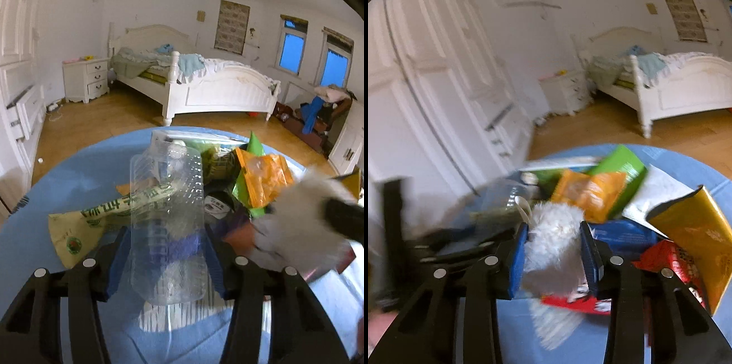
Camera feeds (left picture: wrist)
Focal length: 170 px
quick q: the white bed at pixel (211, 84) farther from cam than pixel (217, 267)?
yes
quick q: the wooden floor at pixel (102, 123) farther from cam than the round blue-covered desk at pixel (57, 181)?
yes
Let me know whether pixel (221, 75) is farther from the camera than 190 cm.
no
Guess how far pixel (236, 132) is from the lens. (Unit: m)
1.742 m
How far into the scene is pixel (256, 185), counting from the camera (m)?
0.128 m
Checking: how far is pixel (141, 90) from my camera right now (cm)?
166.8 cm
